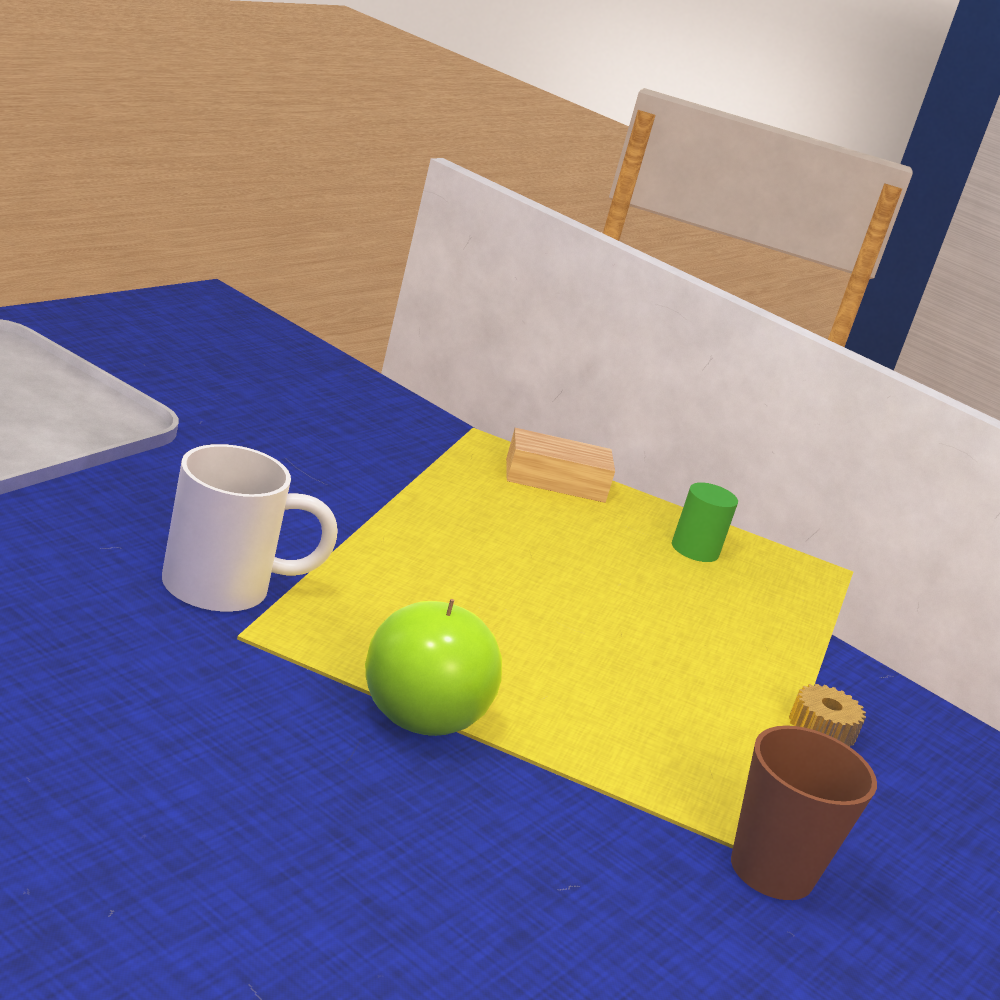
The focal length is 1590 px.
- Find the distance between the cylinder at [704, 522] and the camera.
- 4.0 feet or so.
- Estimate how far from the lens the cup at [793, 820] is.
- Maybe 2.8 feet.
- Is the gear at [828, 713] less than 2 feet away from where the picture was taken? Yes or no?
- No
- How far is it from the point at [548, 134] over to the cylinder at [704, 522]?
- The distance is about 15.5 feet.
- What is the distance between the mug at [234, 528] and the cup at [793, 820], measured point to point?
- They're about 1.2 feet apart.
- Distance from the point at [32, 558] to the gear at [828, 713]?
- approx 1.7 feet
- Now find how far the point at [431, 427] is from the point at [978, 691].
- ~1.8 feet
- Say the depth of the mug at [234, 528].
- Maybe 3.2 feet.
